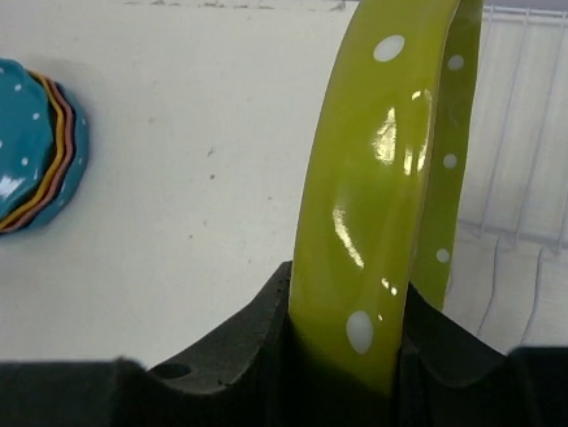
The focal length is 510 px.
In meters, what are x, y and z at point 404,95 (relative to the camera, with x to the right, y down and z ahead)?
(0.023, -0.022, 0.094)

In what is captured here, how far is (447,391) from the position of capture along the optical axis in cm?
4.7

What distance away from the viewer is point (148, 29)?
0.607 metres

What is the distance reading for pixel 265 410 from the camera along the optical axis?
0.274 feet

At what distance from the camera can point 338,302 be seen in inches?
3.77

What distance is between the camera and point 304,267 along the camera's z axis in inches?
4.00

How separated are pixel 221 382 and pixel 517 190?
1.282 feet

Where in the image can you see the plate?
(394, 177)

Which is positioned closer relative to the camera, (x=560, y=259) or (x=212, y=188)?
(x=560, y=259)

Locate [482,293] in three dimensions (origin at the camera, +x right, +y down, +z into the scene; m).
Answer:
(0.160, 0.065, 0.398)

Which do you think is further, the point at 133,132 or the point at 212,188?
the point at 133,132

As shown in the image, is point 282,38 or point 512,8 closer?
point 512,8

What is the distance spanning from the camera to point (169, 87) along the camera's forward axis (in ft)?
1.889

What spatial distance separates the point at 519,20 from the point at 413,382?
44.9 centimetres

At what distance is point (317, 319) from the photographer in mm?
98

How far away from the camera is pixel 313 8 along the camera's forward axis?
20.50 inches

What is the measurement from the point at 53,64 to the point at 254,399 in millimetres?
681
